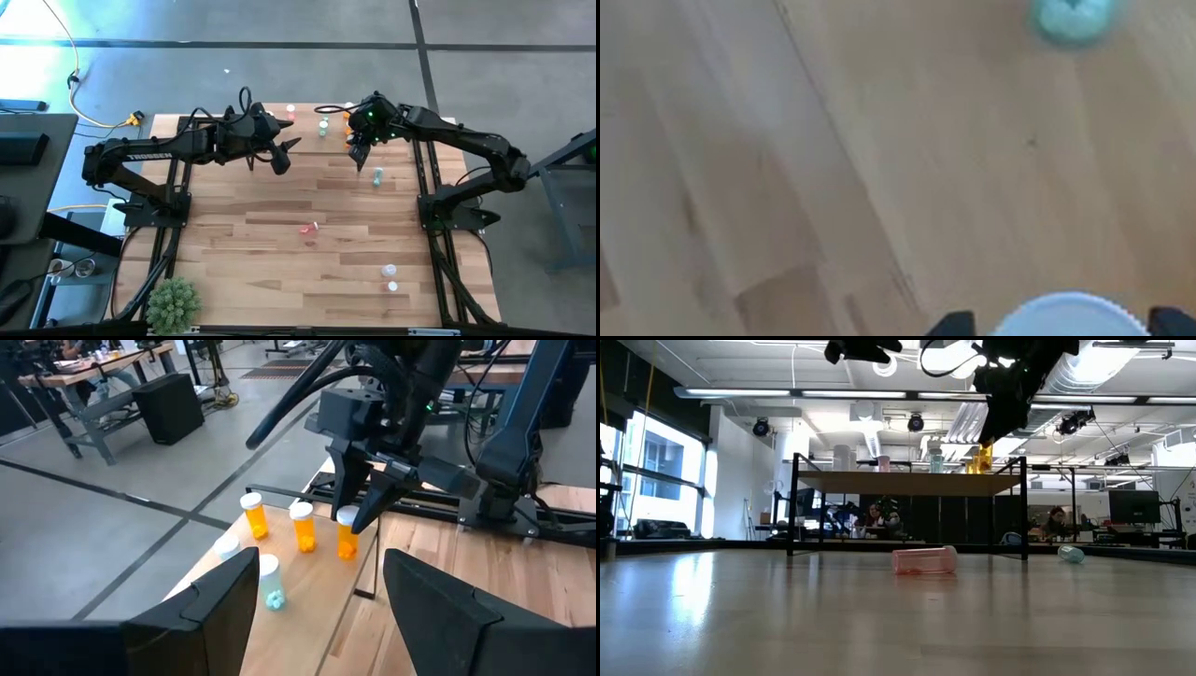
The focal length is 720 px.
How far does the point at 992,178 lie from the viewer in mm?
178

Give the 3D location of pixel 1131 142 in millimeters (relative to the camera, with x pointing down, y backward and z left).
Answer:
(-7, -179, -61)

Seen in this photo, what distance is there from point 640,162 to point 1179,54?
0.256m

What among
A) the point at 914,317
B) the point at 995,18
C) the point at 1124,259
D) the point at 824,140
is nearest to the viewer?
the point at 1124,259

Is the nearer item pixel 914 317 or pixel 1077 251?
pixel 1077 251

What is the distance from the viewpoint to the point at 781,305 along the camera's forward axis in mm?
322

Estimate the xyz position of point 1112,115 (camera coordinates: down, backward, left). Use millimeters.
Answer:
(-14, -182, -57)

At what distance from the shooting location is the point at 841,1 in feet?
0.649

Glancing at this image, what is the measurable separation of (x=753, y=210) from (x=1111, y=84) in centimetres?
20.0

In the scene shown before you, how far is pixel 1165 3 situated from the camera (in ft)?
0.632

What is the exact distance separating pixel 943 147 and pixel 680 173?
0.200m

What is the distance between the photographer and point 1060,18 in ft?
0.588

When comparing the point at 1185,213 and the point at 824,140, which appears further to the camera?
the point at 824,140

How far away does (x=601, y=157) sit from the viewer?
355 mm

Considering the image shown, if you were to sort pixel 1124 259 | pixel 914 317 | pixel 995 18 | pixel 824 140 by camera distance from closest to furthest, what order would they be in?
pixel 1124 259 → pixel 995 18 → pixel 914 317 → pixel 824 140

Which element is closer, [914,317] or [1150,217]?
[1150,217]

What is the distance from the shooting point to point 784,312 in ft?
1.054

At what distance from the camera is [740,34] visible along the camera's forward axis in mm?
371

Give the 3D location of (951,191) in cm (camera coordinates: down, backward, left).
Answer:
(0.6, -17.7, -1.4)

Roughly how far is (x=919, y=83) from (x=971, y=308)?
6.0 centimetres

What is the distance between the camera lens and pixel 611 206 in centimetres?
34.6

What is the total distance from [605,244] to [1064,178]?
239 millimetres

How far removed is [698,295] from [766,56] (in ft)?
0.392
